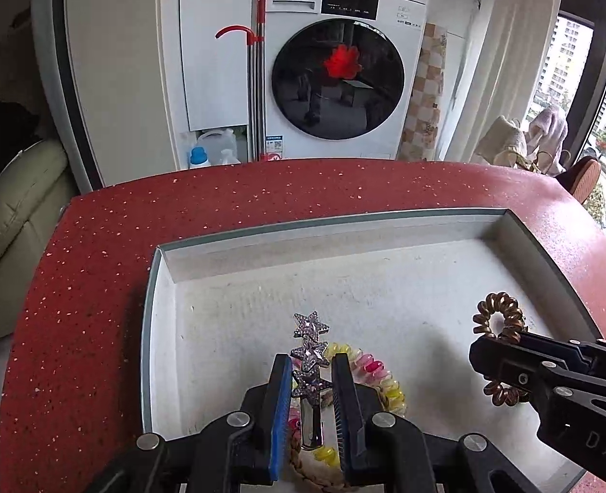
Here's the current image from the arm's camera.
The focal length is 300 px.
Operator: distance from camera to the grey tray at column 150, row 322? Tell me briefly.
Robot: Estimated at 13.4 centimeters.
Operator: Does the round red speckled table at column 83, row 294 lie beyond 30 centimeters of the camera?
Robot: no
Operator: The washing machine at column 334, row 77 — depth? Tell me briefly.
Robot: It's roughly 95.6 centimeters from the lens.
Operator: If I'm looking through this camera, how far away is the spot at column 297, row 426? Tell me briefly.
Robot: I'd estimate 12.0 centimeters.
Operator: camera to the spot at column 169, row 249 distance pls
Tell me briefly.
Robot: That's 17.2 centimeters.
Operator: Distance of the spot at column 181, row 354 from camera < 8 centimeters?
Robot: no
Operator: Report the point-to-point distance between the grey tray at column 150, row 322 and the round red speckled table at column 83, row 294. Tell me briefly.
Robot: About 10.7 centimeters apart.
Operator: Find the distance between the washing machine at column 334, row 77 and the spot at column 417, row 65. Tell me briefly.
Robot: It's about 37.5 centimeters.
